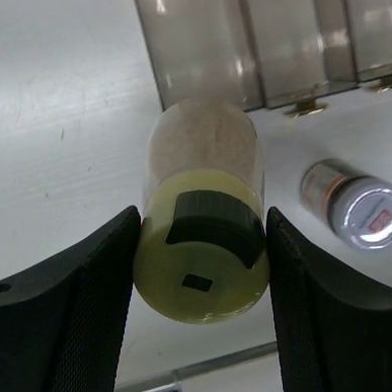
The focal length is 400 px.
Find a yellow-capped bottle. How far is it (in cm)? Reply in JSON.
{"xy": [203, 244], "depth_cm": 12.5}
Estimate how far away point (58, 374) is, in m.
0.073
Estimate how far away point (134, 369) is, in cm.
42.3
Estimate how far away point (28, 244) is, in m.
0.377
